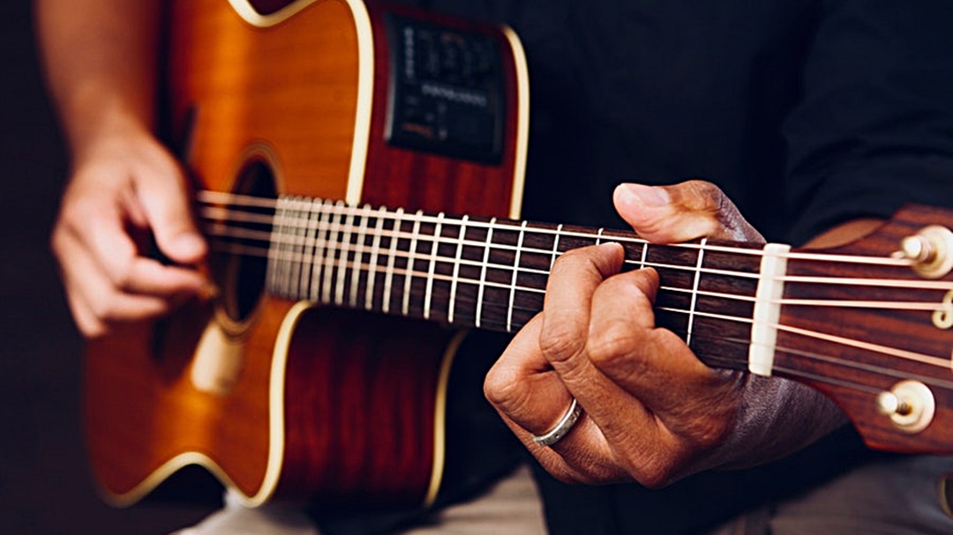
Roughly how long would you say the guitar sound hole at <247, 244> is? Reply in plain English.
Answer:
From one end to the other, the guitar sound hole at <247, 244> is roughly 10.0cm.
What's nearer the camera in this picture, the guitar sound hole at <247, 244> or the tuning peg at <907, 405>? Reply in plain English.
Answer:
The guitar sound hole at <247, 244> and the tuning peg at <907, 405> differ in depth, and the closer of them is the tuning peg.
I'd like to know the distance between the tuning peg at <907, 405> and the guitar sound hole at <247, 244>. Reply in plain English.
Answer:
The Euclidean distance from the tuning peg at <907, 405> to the guitar sound hole at <247, 244> measures 50.4cm.
